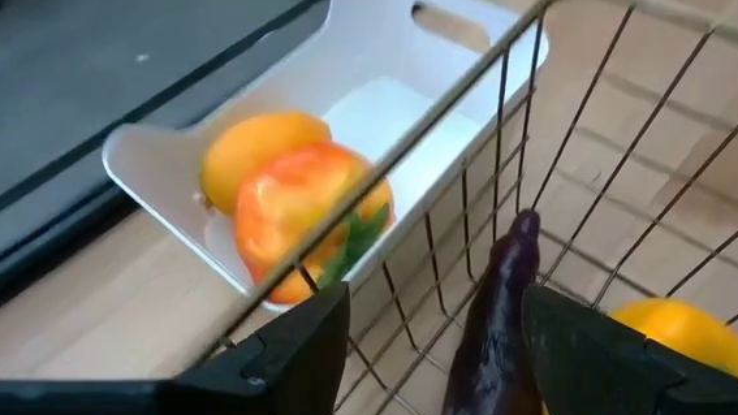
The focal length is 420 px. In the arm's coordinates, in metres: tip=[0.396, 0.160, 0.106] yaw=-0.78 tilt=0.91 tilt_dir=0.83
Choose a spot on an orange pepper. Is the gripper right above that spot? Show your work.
Orange pepper: pixel (293, 190)
Spot straight below the gripper: (430, 398)
Gap right in the picture ≈ -0.057 m
Gap up in the picture ≈ 0.072 m
Picture right, in the arm's axes = (cos(yaw), sin(yaw)) = (cos(-0.78), sin(-0.78)) = (0.711, -0.703)
Picture up, in the arm's axes = (-sin(yaw), cos(yaw)) = (0.703, 0.711)
Move = gap right × picture right + gap up × picture up = -0.057 × (0.711, -0.703) + 0.072 × (0.703, 0.711) = (0.010, 0.091) m
New position = tip + move = (0.396, 0.160) + (0.010, 0.091) = (0.406, 0.251) m
Length of the move = √(0.010² + 0.091²) = 0.092 m
Lined up (within 0.02 m)? 0.092 ≥ 0.02, so no
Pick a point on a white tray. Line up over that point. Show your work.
White tray: pixel (365, 77)
Spot straight below the gripper: (430, 398)
Gap right in the picture ≈ -0.039 m
Gap up in the picture ≈ 0.227 m
Picture right, in the arm's axes = (cos(yaw), sin(yaw)) = (cos(-0.78), sin(-0.78)) = (0.711, -0.703)
Picture up, in the arm's axes = (-sin(yaw), cos(yaw)) = (0.703, 0.711)
Move = gap right × picture right + gap up × picture up = -0.039 × (0.711, -0.703) + 0.227 × (0.703, 0.711) = (0.132, 0.189) m
New position = tip + move = (0.396, 0.160) + (0.132, 0.189) = (0.528, 0.349) m
Length of the move = √(0.132² + 0.189²) = 0.231 m
Already lined up (within 0.02 m)? 0.231 ≥ 0.02, so no
